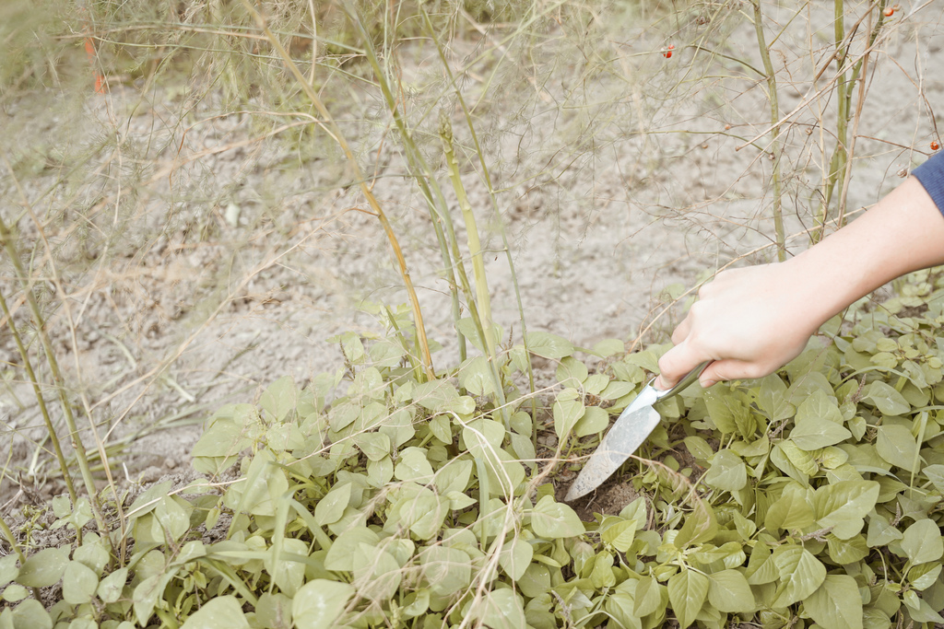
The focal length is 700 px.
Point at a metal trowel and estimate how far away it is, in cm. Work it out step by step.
Location: (626, 436)
Edges: (567, 500), (709, 360)
Size in the image = √((709 - 567)² + (500 - 360)²) = 199 px
Real size ≈ 14.0 cm
Distance from the camera = focal length × real size / size in the image = 700 × 14.0 / 199 = 49.2 cm
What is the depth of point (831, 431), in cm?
47.0
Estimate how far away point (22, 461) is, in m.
0.647
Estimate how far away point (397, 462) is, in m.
0.479
